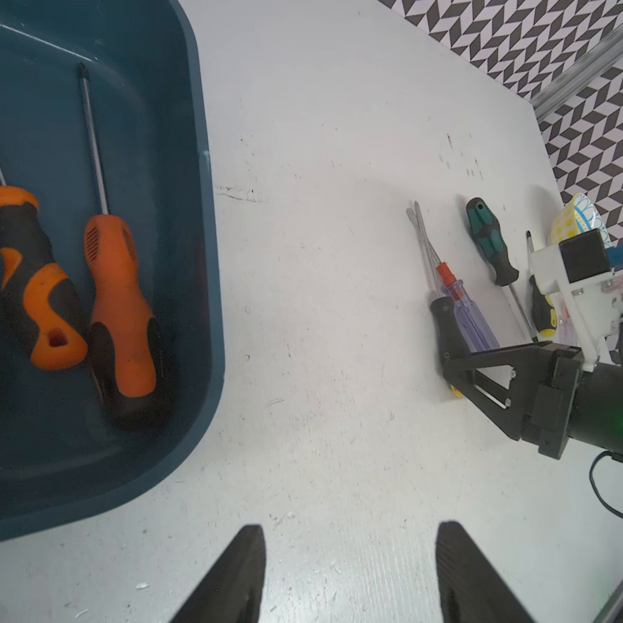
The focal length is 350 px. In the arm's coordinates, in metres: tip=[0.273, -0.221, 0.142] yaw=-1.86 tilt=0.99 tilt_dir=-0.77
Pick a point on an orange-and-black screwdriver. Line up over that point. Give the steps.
Orange-and-black screwdriver: pixel (126, 344)
Going straight down, the gripper lands at: (200, 500)
Gap right in the image ≈ -0.051 m
Gap up in the image ≈ 0.065 m
Image right, in the arm's axes = (cos(yaw), sin(yaw)) = (cos(-1.86), sin(-1.86)) = (-0.285, -0.958)
Image up, in the arm's axes = (-sin(yaw), cos(yaw)) = (0.958, -0.285)
Move = gap right × image right + gap up × image up = -0.051 × (-0.285, -0.958) + 0.065 × (0.958, -0.285) = (0.077, 0.030) m
Goal = tip + move = (0.273, -0.221) + (0.077, 0.030) = (0.350, -0.191) m
Length of the move = √(0.077² + 0.030²) = 0.083 m
Already lined up (within 0.02 m)? 0.083 ≥ 0.02, so no
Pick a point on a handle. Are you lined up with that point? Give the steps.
Handle: pixel (486, 230)
Going straight down, the gripper lands at: (200, 500)
Gap right in the image ≈ 0.283 m
Gap up in the image ≈ 0.257 m
Image right, in the arm's axes = (cos(yaw), sin(yaw)) = (cos(-1.86), sin(-1.86)) = (-0.285, -0.958)
Image up, in the arm's axes = (-sin(yaw), cos(yaw)) = (0.958, -0.285)
Move = gap right × image right + gap up × image up = 0.283 × (-0.285, -0.958) + 0.257 × (0.958, -0.285) = (0.166, -0.344) m
Goal = tip + move = (0.273, -0.221) + (0.166, -0.344) = (0.439, -0.565) m
Length of the move = √(0.166² + (-0.344)²) = 0.382 m
Lined up (within 0.02 m)? 0.382 ≥ 0.02, so no
